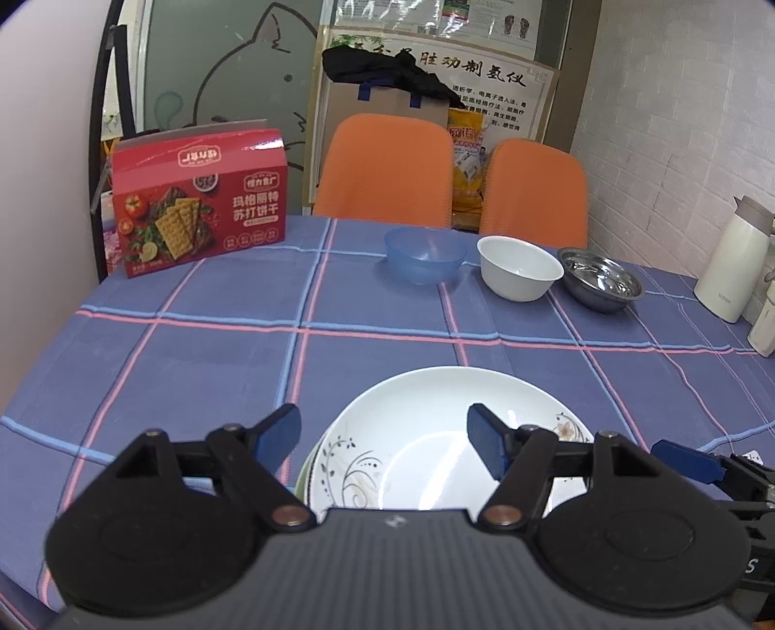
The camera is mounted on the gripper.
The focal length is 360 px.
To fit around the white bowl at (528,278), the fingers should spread 88 mm.
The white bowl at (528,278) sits 381 mm from the camera.
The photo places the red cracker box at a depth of 351 mm.
